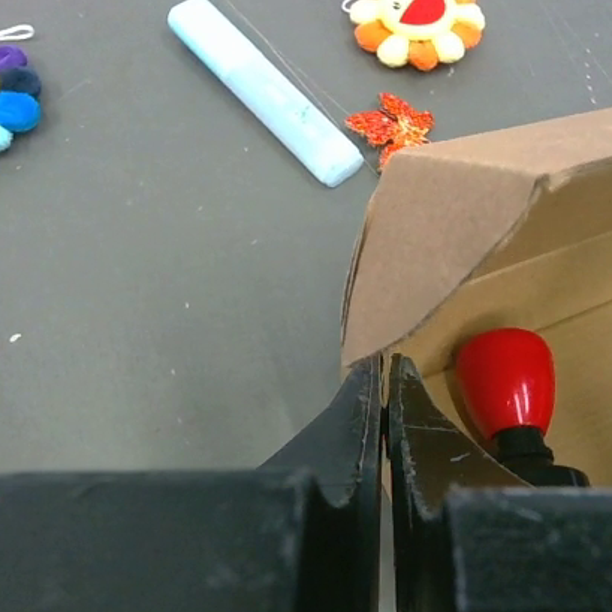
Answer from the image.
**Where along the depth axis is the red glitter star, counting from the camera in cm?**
27.5 cm

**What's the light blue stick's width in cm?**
2.2 cm

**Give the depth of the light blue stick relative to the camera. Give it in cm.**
25.9 cm

